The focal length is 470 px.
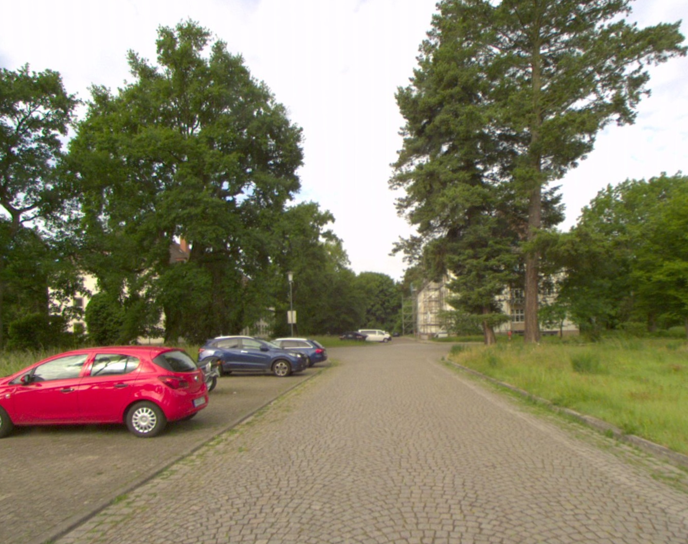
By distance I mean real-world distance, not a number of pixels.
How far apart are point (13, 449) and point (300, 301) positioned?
220ft

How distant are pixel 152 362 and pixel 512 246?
103ft

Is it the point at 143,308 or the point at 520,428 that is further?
the point at 143,308

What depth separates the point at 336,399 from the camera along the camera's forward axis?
1145cm

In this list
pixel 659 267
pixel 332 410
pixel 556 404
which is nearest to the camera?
pixel 556 404

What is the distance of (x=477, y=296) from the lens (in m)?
28.6

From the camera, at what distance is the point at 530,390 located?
10.9 meters

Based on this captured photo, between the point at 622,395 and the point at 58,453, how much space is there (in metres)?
10.9

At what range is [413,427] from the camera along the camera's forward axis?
7681 mm

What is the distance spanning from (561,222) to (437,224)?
9845 millimetres

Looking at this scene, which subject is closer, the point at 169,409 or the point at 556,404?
the point at 169,409

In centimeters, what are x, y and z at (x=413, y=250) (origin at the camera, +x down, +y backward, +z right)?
(-142, -3400, 514)

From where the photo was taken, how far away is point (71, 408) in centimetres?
758

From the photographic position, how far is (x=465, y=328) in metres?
56.4

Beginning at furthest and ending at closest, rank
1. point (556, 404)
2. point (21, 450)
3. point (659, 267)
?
point (659, 267)
point (556, 404)
point (21, 450)

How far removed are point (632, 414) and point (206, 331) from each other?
5469cm

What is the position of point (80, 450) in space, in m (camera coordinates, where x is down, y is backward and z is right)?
(2.81, -7.34, -4.10)

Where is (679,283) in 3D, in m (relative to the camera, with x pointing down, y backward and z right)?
(0.84, -32.93, 24.79)

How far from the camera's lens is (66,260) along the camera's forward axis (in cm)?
3208

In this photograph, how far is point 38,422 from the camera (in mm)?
7618

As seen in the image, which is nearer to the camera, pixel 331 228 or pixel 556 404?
pixel 556 404

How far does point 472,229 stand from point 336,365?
1188 centimetres

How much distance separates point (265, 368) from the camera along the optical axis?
1766 centimetres
